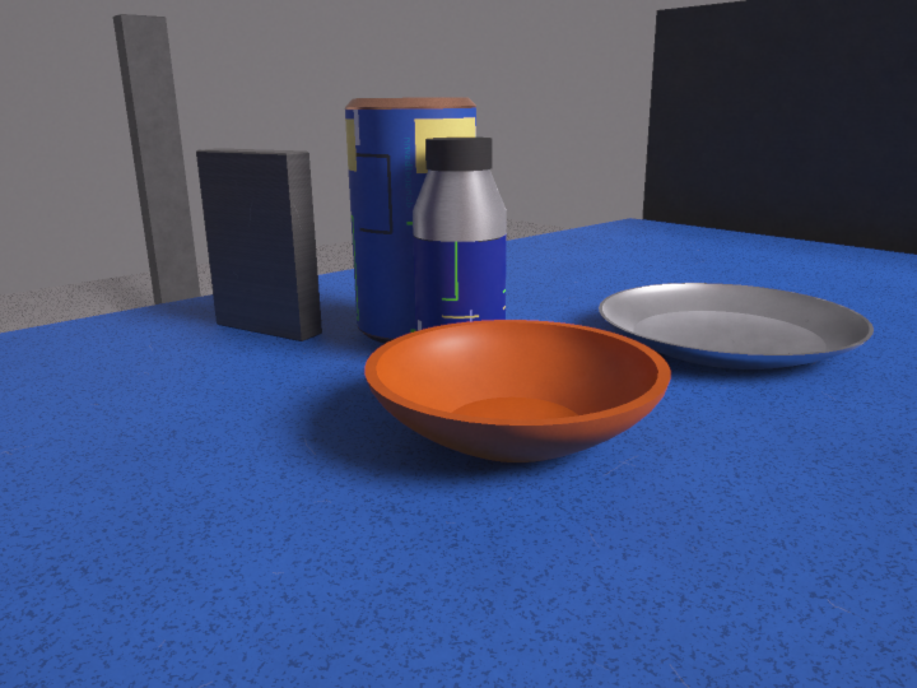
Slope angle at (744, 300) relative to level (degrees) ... 33
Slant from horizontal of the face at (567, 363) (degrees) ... 43
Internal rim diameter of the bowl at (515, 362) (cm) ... 10.3
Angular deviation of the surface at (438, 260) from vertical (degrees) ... 0
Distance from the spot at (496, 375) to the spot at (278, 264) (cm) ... 14.0
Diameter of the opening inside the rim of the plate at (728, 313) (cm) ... 12.7
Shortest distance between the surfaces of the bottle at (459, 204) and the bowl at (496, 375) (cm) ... 0.8
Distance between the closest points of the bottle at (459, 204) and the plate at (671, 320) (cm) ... 5.2
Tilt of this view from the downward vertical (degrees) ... 72
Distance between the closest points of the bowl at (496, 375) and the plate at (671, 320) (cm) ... 3.8
